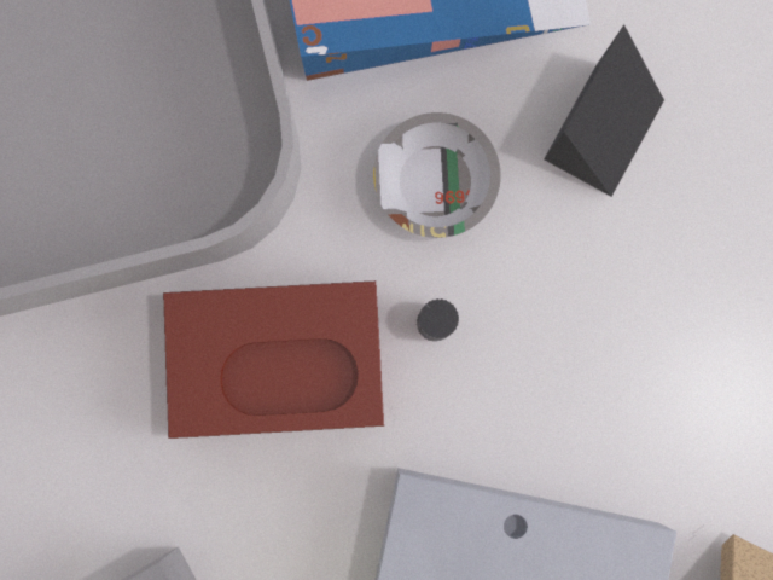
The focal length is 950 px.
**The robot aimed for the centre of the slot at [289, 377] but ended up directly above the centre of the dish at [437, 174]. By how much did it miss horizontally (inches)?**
approx. 4.2 inches

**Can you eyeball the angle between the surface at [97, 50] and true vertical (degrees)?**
approx. 90°

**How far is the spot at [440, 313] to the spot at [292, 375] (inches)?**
approx. 2.6 inches

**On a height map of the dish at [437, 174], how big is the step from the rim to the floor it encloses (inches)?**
approx. 0.5 inches

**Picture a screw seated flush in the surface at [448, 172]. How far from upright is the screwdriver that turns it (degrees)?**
approx. 0°

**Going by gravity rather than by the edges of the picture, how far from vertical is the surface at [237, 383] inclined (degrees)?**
approx. 90°

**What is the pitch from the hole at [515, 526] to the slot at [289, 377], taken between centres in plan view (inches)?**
approx. 4.3 inches

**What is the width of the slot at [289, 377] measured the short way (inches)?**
approx. 1.2 inches

